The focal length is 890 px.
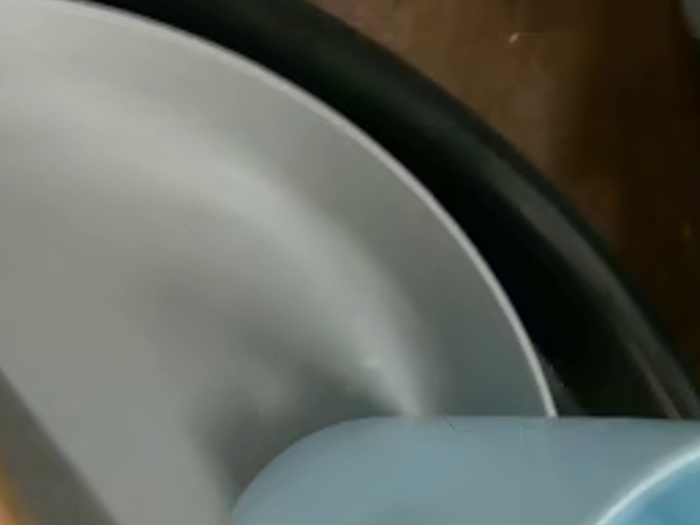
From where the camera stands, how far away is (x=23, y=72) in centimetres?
12.4

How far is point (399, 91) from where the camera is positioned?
14.7cm

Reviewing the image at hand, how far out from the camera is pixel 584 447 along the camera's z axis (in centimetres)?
8.7

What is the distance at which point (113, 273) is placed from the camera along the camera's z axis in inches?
5.52

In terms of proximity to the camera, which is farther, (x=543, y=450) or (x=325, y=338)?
(x=325, y=338)

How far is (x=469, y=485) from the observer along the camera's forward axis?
0.300ft

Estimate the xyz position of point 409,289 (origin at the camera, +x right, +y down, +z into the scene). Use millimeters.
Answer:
(11, 5, 157)

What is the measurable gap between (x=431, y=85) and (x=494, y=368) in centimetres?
5.2

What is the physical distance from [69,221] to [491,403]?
79mm

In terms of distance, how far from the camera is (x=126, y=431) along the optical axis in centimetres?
14.2

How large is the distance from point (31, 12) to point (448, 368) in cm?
8.8

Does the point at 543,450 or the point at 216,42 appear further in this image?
the point at 216,42

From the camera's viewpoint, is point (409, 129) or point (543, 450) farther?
point (409, 129)

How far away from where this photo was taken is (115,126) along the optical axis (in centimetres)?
13.3

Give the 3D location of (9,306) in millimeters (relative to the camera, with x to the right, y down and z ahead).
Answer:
(-49, 7, 135)

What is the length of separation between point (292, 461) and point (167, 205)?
0.045 meters

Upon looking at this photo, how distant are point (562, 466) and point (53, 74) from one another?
8.6 centimetres

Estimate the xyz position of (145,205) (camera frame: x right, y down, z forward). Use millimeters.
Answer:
(-31, -8, 140)

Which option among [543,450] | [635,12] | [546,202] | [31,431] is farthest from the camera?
[635,12]

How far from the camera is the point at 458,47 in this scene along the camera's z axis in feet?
0.583

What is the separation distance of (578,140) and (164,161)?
9.3 centimetres

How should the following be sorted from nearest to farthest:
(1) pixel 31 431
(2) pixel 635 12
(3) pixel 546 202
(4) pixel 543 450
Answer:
(4) pixel 543 450
(1) pixel 31 431
(3) pixel 546 202
(2) pixel 635 12

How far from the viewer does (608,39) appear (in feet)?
0.635
